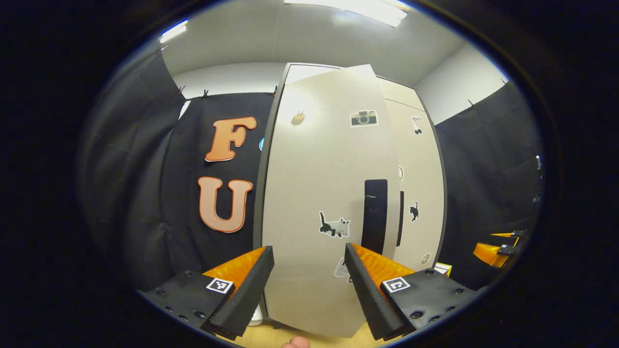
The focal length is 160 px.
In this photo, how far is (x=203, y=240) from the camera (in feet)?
2.23

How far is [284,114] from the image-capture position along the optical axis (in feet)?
1.16

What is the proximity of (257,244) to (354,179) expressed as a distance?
0.801ft

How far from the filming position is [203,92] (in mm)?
843

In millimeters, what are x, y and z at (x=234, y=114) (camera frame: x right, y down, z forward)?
(-461, -432, 818)

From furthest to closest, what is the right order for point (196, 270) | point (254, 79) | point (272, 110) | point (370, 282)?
point (254, 79)
point (196, 270)
point (272, 110)
point (370, 282)

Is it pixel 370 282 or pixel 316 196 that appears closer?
pixel 370 282

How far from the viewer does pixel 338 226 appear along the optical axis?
0.26m

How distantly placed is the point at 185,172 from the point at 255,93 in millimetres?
736

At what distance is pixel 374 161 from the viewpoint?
26.4 centimetres

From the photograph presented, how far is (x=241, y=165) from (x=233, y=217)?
317 mm

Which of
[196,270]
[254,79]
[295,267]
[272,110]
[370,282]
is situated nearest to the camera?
[370,282]

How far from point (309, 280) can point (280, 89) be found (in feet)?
1.84

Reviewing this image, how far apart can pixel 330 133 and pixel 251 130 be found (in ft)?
2.15

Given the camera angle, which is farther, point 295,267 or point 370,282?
point 295,267

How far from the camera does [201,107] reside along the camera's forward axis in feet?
2.61

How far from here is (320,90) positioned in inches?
13.57

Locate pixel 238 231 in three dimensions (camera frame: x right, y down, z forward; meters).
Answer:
(-0.372, 0.337, 0.713)

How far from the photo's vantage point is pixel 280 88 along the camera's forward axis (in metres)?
0.39

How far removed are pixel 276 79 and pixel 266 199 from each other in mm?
1138

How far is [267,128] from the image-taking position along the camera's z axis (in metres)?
0.35

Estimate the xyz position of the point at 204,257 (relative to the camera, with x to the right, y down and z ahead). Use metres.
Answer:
(-0.645, 0.575, 0.665)
